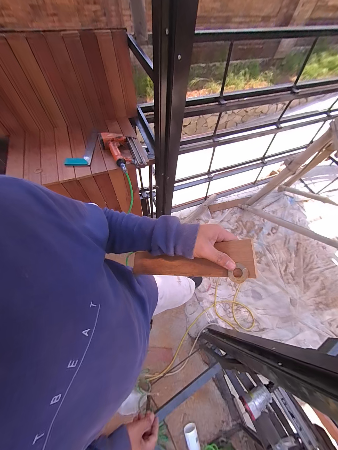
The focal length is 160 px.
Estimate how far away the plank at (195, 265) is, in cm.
36.7
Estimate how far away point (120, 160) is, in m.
0.705
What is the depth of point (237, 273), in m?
0.265
